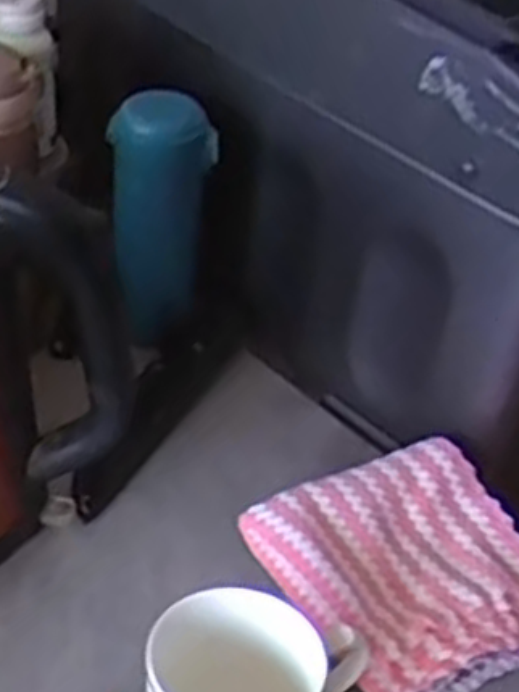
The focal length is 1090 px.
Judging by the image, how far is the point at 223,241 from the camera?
79.4 centimetres

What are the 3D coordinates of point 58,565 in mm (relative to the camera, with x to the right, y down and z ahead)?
(-125, 137, 665)

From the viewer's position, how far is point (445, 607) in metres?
0.64

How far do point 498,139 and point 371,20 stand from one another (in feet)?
0.34

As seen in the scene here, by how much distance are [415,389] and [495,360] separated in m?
0.07

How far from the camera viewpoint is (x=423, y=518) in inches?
27.26

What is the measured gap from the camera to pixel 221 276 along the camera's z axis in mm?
802

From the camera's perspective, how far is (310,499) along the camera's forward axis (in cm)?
67.3

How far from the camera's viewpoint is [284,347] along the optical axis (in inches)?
31.96

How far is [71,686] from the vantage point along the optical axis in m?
0.60

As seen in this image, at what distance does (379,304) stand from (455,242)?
0.08 m

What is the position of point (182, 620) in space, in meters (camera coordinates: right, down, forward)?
(-0.038, 0.140, 0.544)

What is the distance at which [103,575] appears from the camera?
2.189ft

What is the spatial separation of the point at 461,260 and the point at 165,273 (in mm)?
208

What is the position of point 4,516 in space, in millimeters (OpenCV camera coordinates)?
(-151, 101, 631)

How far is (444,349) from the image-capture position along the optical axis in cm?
72.5

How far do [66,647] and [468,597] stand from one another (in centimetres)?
23.9

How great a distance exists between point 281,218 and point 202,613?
0.31 meters
